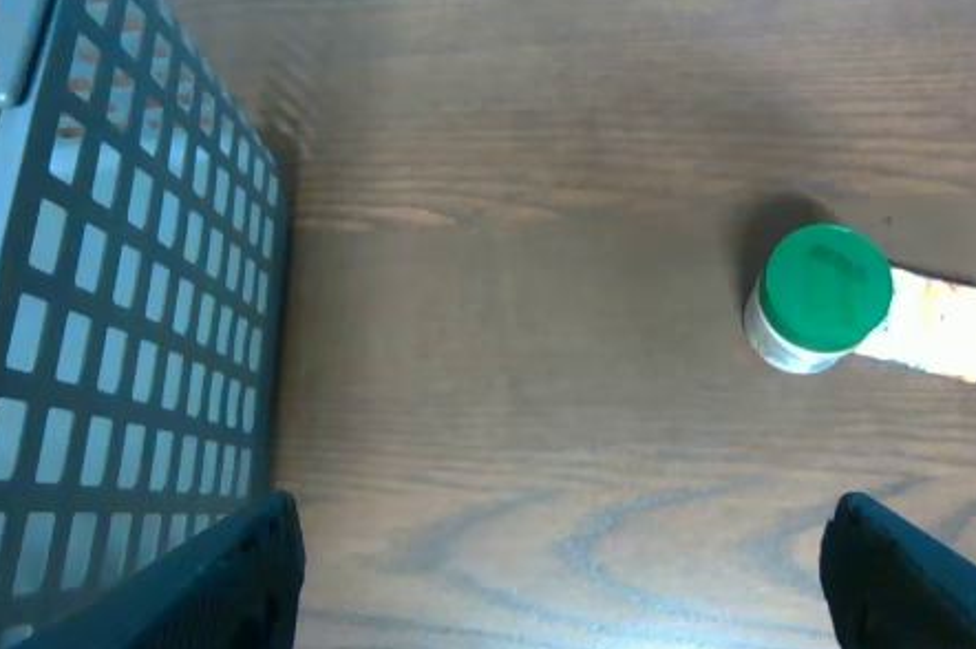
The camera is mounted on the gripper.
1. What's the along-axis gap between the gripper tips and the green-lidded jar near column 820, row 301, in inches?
10 inches ahead.
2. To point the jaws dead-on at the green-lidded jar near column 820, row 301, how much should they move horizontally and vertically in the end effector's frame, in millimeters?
Move 135 millimeters right and 100 millimeters down.
